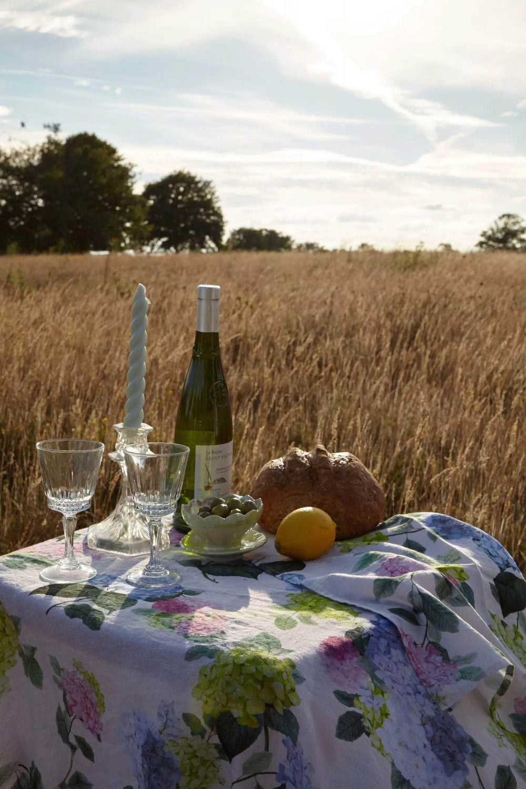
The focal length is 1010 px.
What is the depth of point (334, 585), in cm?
115.7
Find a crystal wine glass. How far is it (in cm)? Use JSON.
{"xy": [155, 499], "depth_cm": 111.9}
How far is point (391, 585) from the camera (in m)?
1.133
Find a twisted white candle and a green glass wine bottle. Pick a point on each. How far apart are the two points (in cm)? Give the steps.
Twisted white candle: at (137, 361), depth ≈ 131.5 cm
Green glass wine bottle: at (204, 410), depth ≈ 135.7 cm
Offset across the image ≈ 10.8 cm
Depth offset = 135.7 − 131.5 = 4.2 cm
Total distance = √(offset across the image² + depth offset²) = √(10.8² + 4.2²) = 11.6 cm
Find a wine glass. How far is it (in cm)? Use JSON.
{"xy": [69, 495], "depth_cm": 116.0}
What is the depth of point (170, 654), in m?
1.012
